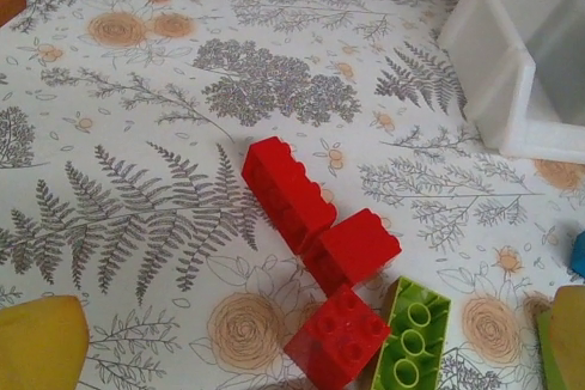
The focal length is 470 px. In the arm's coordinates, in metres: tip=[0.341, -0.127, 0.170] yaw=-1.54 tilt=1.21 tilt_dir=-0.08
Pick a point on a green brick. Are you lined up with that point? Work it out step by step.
Green brick: pixel (397, 383)
Where the gripper would land if lowered straight down: below the image
Gap right in the image ≈ 0.079 m
Gap up in the image ≈ 0.027 m
Image right, in the arm's axes = (cos(yaw), sin(yaw)) = (cos(-1.54), sin(-1.54)) = (0.031, -1.000)
Image up, in the arm's axes = (-sin(yaw), cos(yaw)) = (1.000, 0.031)
Move = gap right * image right + gap up * image up = 0.079 * (0.031, -1.000) + 0.027 * (1.000, 0.031) = (0.029, -0.078) m
Goal = tip + move = (0.341, -0.127) + (0.029, -0.078) = (0.370, -0.205) m
Distance to move = sqrt(0.029^2 + (-0.078)^2) = 0.083 m
Lined up (within 0.02 m)? 0.083 >= 0.02, so no
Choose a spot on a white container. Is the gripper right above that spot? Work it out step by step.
White container: pixel (544, 56)
Where the gripper would land if lowered straight down: below the image
Gap right in the image ≈ 0.273 m
Gap up in the image ≈ 0.334 m
Image right, in the arm's axes = (cos(yaw), sin(yaw)) = (cos(-1.54), sin(-1.54)) = (0.031, -1.000)
Image up, in the arm's axes = (-sin(yaw), cos(yaw)) = (1.000, 0.031)
Move = gap right * image right + gap up * image up = 0.273 * (0.031, -1.000) + 0.334 * (1.000, 0.031) = (0.342, -0.263) m
Goal = tip + move = (0.341, -0.127) + (0.342, -0.263) = (0.683, -0.390) m
Distance to move = sqrt(0.342^2 + (-0.263)^2) = 0.431 m
Lined up (within 0.02 m)? 0.431 >= 0.02, so no
